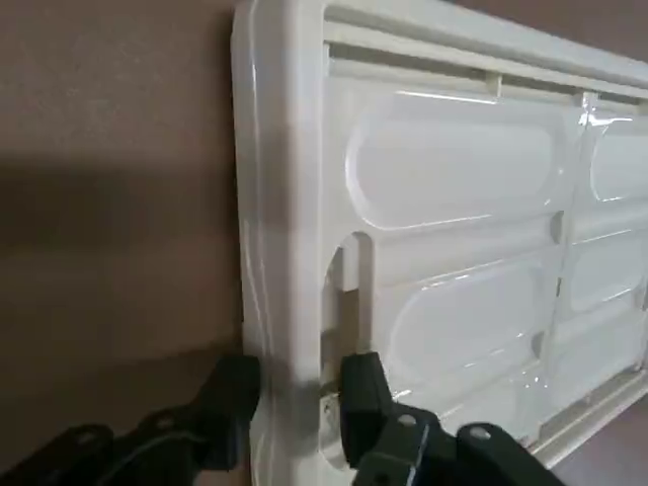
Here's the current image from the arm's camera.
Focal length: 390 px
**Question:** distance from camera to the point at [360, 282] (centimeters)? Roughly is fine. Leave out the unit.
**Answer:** 17

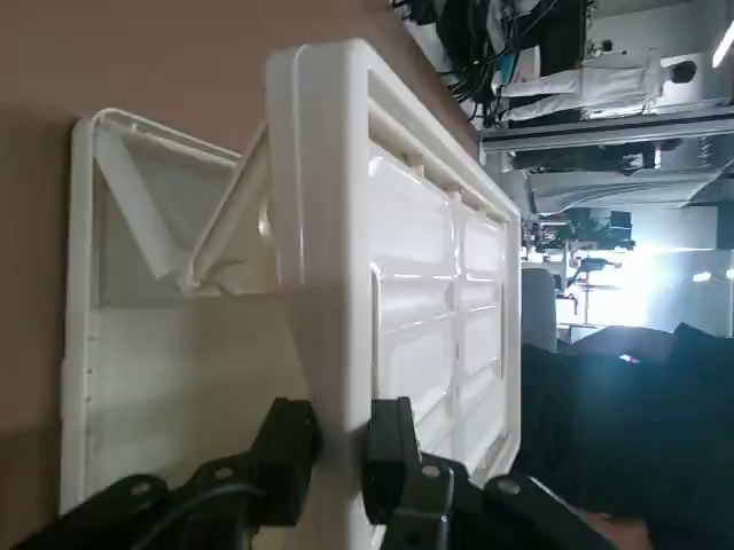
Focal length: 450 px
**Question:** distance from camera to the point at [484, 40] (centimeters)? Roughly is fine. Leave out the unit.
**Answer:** 77

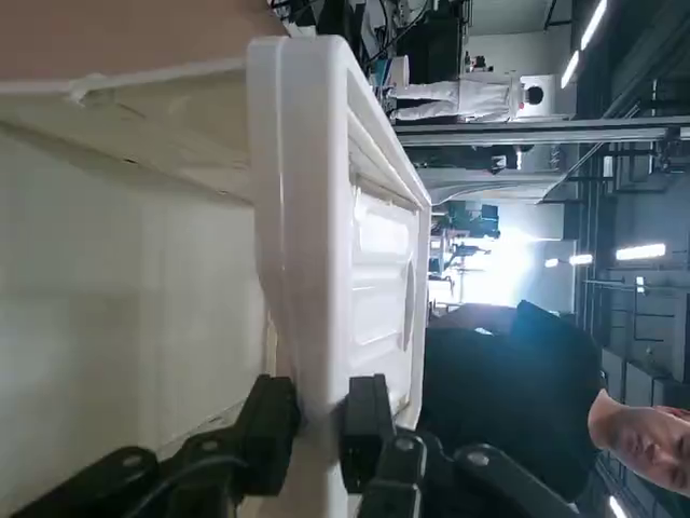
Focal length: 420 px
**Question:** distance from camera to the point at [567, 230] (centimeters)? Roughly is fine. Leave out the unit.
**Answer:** 592

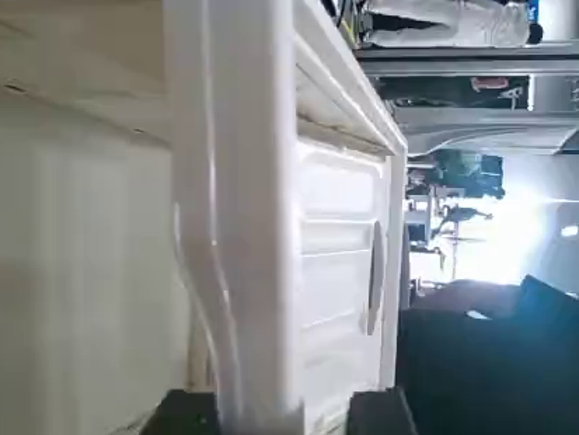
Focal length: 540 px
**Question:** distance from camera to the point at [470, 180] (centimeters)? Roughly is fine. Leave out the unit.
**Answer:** 625

